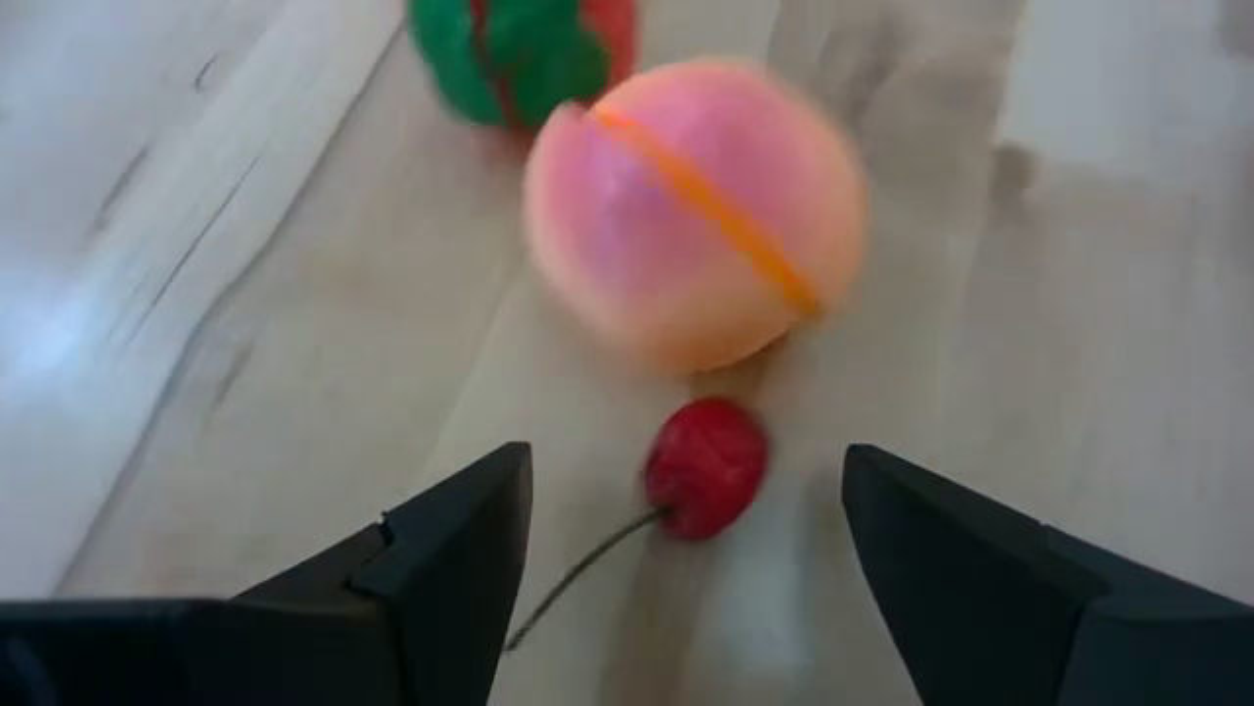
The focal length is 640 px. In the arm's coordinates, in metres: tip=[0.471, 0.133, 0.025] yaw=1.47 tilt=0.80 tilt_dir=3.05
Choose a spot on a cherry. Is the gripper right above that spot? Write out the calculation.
Cherry: pixel (708, 465)
Where the gripper would land: (690, 469)
Gap right in the image ≈ 0.003 m
Gap up in the image ≈ -0.001 m
Image right, in the arm's axes = (cos(yaw), sin(yaw)) = (cos(1.47), sin(1.47)) = (0.101, 0.995)
Image up, in the arm's axes = (-sin(yaw), cos(yaw)) = (-0.995, 0.101)
Move = gap right * image right + gap up * image up = 0.003 * (0.101, 0.995) + (-0.001) * (-0.995, 0.101) = (0.001, 0.003) m
Goal = tip + move = (0.471, 0.133) + (0.001, 0.003) = (0.472, 0.136) m
Length of the move = sqrt(0.001^2 + 0.003^2) = 0.003 m
Lined up (within 0.02 m)? 0.003 < 0.02, so yes
